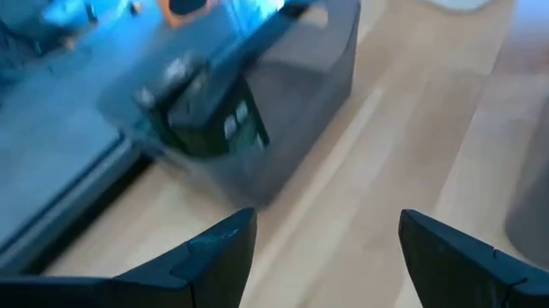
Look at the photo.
the green label at column 215, row 121 left/right of gripper - Left.
the green label at column 215, row 121 offset from the gripper tips along pointing direction - 93 mm.
